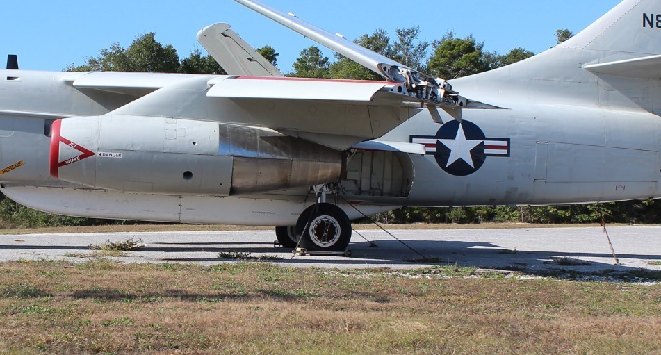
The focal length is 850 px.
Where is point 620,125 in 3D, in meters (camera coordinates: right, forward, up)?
(5.46, 16.74, 1.01)

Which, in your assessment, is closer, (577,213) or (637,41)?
(637,41)

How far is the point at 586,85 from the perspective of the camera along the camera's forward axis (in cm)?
1713

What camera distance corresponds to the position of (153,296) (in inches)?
341

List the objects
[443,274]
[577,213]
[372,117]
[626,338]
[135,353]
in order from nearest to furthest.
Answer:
1. [135,353]
2. [626,338]
3. [443,274]
4. [372,117]
5. [577,213]

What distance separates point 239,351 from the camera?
591cm

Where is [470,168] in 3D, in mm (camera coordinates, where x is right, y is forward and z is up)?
(2611, 16350, 181)

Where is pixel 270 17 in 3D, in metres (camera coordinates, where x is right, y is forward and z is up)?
(-1.13, 16.02, 3.03)

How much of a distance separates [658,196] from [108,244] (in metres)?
10.6

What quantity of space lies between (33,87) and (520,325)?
11.1 metres

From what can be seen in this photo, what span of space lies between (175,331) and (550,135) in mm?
11378

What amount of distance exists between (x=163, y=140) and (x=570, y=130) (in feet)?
25.3

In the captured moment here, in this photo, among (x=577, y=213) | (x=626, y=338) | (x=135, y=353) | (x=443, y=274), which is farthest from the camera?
(x=577, y=213)

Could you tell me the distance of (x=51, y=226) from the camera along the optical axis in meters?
29.4

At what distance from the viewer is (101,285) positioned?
372 inches

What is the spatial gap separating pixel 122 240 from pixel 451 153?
27.0ft

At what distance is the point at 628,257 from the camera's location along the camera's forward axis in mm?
17606

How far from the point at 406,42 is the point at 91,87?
50.2 meters

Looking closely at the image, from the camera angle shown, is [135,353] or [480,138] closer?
[135,353]

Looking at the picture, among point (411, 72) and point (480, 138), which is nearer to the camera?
point (411, 72)

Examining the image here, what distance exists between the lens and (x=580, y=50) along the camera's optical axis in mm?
17259

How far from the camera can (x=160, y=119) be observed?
1427 cm

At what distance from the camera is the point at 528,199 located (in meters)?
16.8
